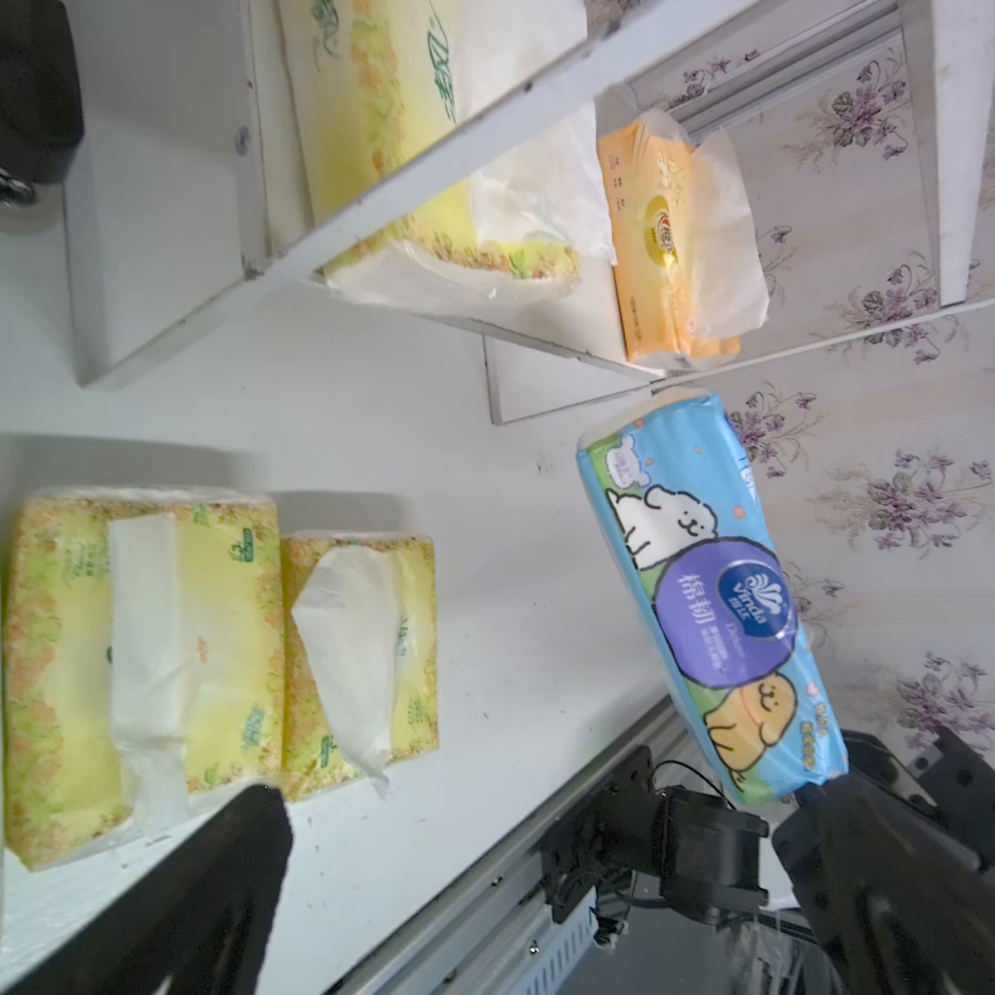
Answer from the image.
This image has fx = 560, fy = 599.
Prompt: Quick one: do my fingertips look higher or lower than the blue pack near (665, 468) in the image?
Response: Lower.

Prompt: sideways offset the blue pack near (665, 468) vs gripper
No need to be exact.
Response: Right 4 cm.

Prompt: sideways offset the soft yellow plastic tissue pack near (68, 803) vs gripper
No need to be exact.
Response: Left 18 cm.

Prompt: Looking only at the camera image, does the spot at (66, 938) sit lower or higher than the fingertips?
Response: Lower.

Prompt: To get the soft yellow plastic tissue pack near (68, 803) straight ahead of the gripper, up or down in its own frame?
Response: Down.

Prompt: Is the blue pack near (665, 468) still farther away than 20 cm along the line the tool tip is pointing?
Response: No.

